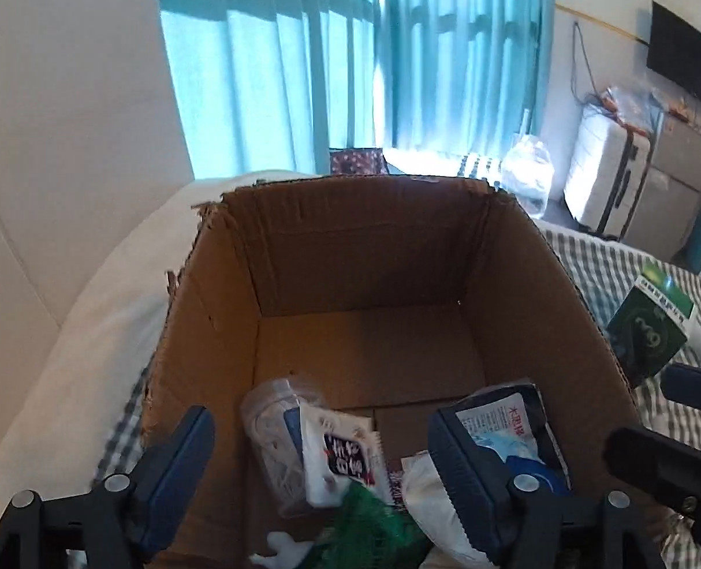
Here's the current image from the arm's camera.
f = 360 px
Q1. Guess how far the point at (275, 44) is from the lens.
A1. About 741 millimeters

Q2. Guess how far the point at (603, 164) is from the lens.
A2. About 1275 millimeters

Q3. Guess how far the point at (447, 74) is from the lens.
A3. About 1678 millimeters

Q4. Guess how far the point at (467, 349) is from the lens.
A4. About 309 millimeters

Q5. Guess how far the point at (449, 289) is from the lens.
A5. About 329 millimeters

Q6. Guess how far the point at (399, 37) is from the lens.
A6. About 1587 millimeters

